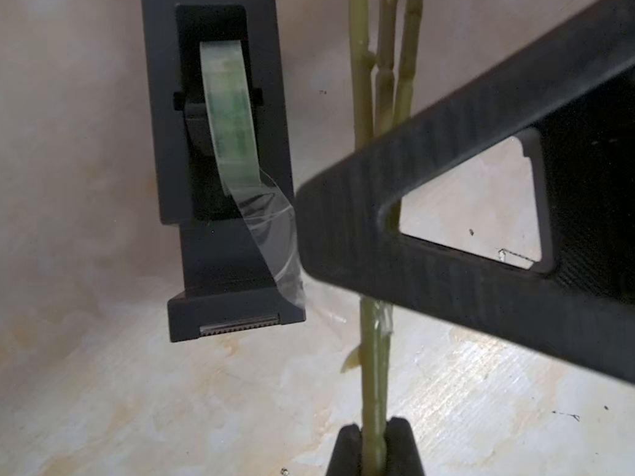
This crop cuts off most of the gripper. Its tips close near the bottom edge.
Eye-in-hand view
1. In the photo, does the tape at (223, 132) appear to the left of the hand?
Yes
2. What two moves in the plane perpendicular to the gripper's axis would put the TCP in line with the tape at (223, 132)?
Left 0.043m, up 0.053m
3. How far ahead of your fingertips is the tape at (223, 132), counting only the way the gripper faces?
Around 0.061m
